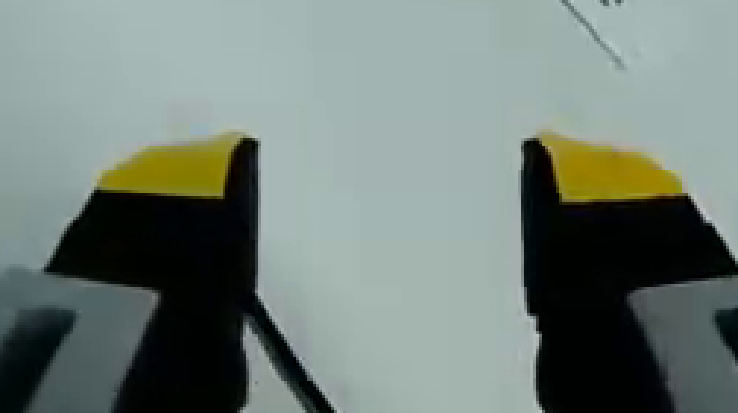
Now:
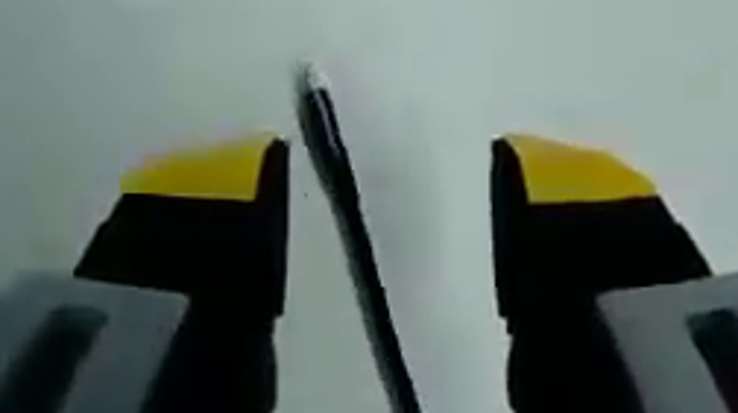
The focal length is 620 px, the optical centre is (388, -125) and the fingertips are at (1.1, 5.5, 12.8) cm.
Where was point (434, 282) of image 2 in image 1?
[312, 343]
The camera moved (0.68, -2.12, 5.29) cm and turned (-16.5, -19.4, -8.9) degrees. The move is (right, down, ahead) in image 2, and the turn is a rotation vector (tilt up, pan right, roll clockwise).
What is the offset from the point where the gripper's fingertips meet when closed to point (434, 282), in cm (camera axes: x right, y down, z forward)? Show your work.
Match in image 1: (312, 343)
Lens distortion: too large to triangulate
Depth by eye ≈ 14.1 cm
Right of the camera ≈ 1.3 cm
Down from the camera ≈ 11.0 cm
From the fingertips = (right, down, depth) − fingertips = (1.3, 11.0, 14.1) − (1.1, 5.5, 12.8) = (0.2, 5.5, 1.3) cm
Between the fingers? no
